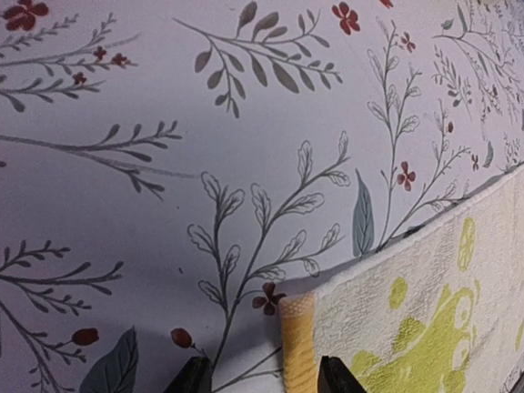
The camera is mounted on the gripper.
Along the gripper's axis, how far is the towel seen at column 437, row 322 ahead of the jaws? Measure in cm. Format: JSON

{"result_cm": 5.0}

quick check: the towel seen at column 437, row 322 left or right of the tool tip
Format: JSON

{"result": "right"}

